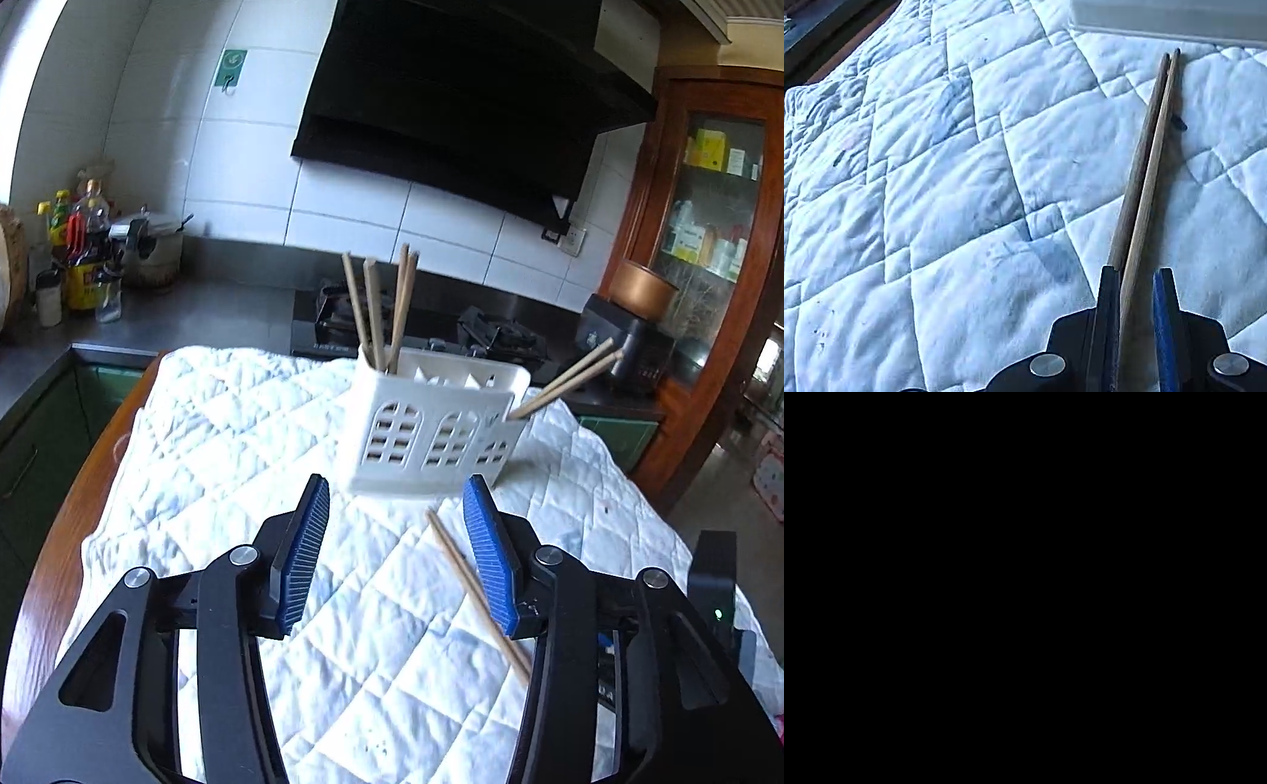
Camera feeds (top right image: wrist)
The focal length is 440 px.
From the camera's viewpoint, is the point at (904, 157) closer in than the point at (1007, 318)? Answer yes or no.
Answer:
No.
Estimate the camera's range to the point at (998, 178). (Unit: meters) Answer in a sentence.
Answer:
It's about 0.223 m away.
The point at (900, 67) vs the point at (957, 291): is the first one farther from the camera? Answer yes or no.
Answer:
Yes.
